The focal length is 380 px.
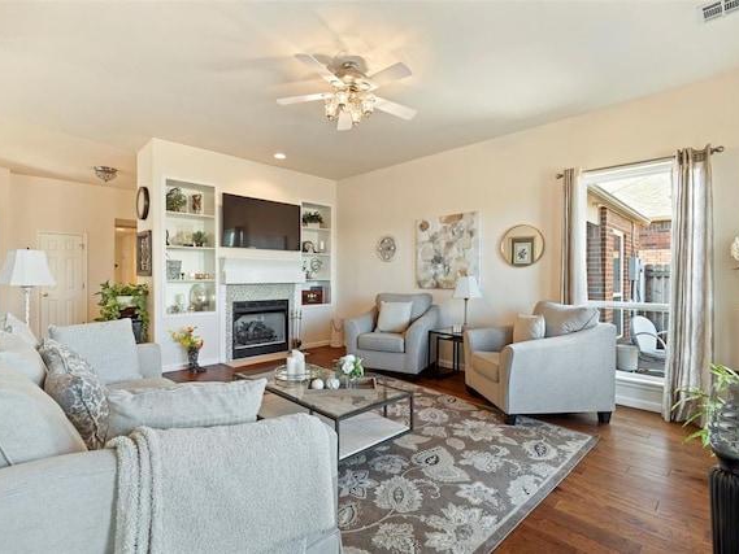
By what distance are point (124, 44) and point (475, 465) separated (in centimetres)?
356

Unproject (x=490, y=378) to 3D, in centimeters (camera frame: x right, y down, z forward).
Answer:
(100, 84, 316)

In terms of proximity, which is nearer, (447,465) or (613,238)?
(447,465)

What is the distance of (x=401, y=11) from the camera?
7.25 ft

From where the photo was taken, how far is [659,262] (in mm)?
3385

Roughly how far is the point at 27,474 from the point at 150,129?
13.5 feet

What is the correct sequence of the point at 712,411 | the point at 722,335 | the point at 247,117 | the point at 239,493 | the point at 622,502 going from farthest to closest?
the point at 247,117 > the point at 722,335 > the point at 622,502 > the point at 712,411 > the point at 239,493

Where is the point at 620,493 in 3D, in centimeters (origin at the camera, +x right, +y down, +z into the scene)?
(135, 117, 207)

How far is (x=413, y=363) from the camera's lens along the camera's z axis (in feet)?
13.4

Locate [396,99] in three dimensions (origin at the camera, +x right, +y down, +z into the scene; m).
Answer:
(0.23, -1.56, 3.30)

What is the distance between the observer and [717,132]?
302cm

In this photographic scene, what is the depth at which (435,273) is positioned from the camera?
485cm

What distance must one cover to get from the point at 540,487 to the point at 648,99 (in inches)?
130

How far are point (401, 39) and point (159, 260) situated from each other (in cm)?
354

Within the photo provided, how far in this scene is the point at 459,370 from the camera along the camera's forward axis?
4.56 metres

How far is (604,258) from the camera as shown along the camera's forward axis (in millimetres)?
3747

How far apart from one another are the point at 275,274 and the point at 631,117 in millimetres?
4401

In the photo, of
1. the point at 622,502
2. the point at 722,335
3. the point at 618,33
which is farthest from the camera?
the point at 722,335

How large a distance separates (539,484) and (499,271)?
100 inches

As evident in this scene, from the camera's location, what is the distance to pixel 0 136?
13.8 ft

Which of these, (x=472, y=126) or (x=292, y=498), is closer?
(x=292, y=498)

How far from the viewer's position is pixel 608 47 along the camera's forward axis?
2.58 meters

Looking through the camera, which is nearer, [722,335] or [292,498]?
[292,498]
